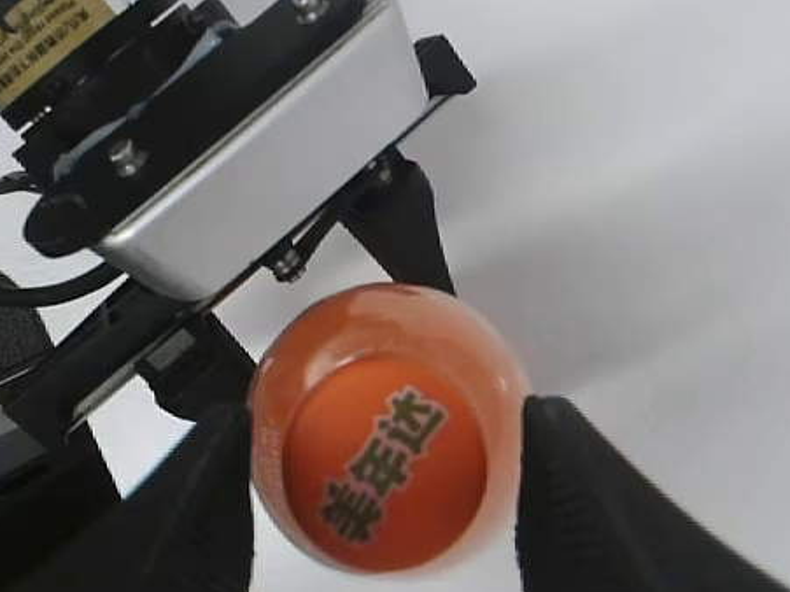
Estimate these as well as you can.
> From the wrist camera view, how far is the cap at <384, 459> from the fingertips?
0.5 centimeters.
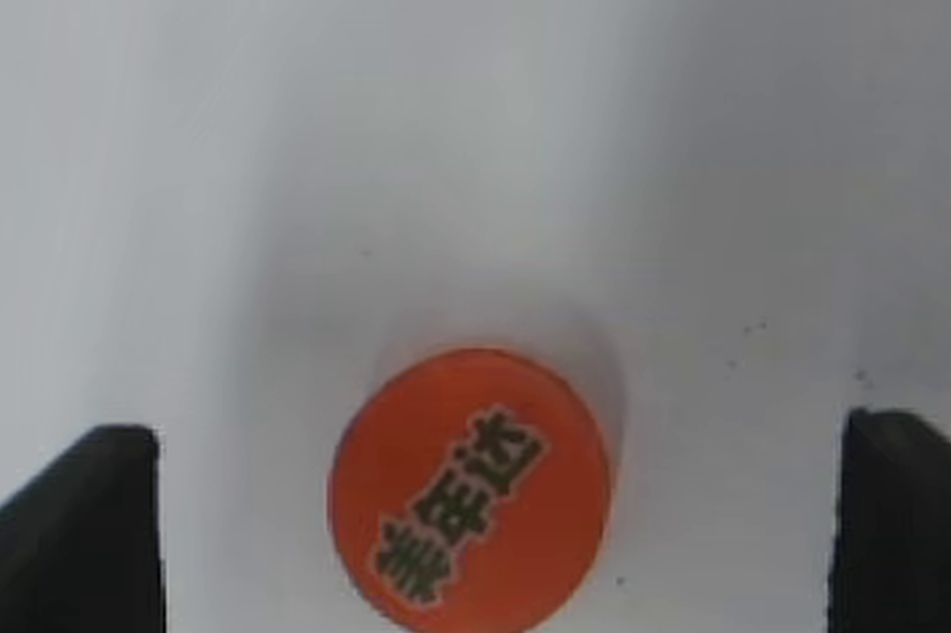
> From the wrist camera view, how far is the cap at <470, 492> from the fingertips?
1.9 centimeters.
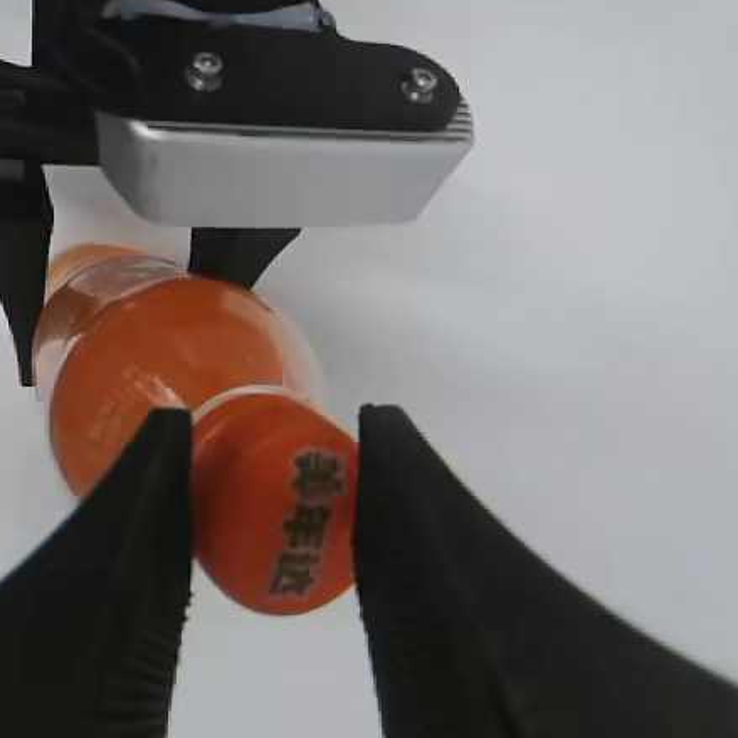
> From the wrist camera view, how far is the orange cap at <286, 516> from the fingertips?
1.0 centimeters.
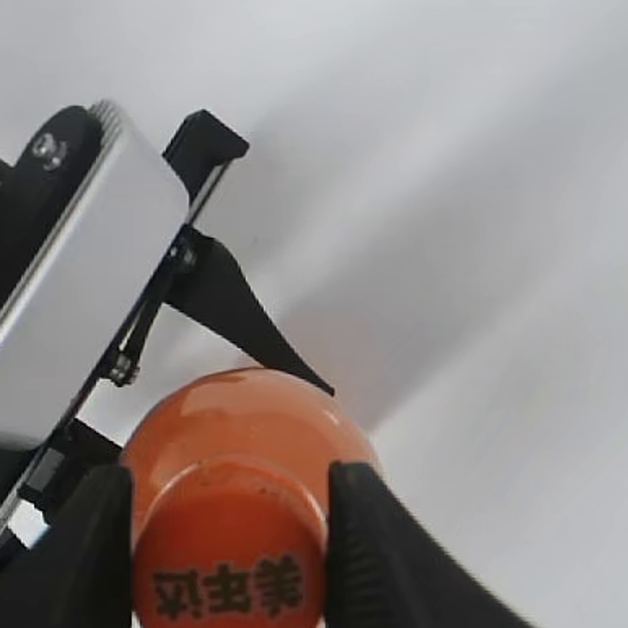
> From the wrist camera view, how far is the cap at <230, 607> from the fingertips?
1.2 centimeters.
